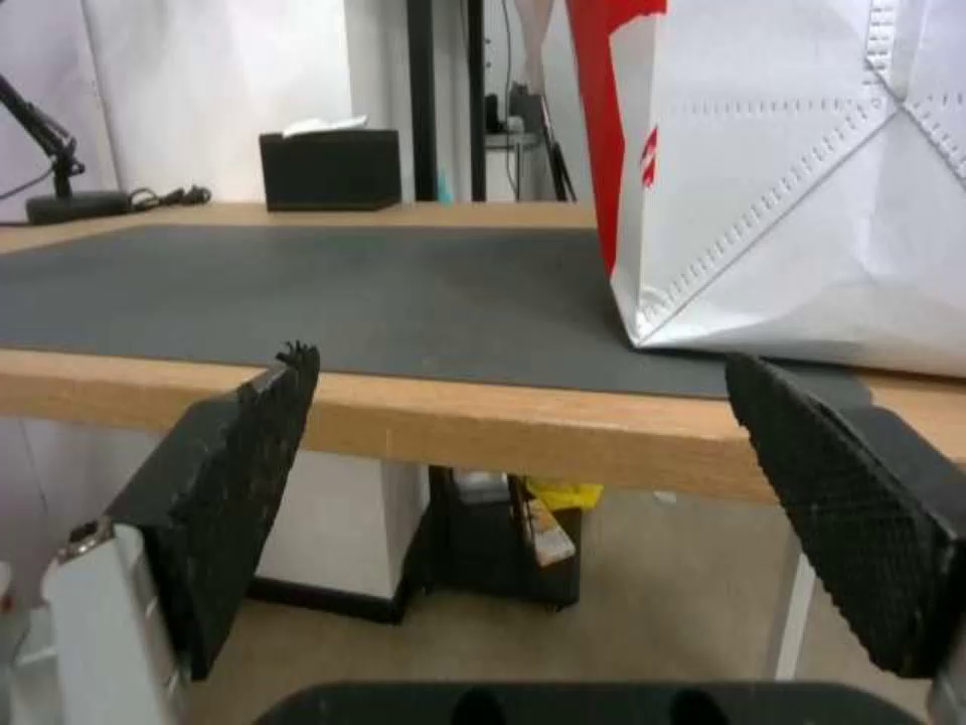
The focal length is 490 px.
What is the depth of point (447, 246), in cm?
50.9
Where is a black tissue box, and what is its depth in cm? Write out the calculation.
Position in the image: (327, 169)
Endpoints: (264, 174), (400, 168)
Apparent size = √((400 - 264)² + (174 - 168)²) = 136 px
Physical size ≈ 22.1 cm
Distance = focal length · physical size / apparent size = 490 · 22.1 / 136 = 79.6 cm
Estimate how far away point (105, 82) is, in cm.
96.6
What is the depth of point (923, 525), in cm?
7.0
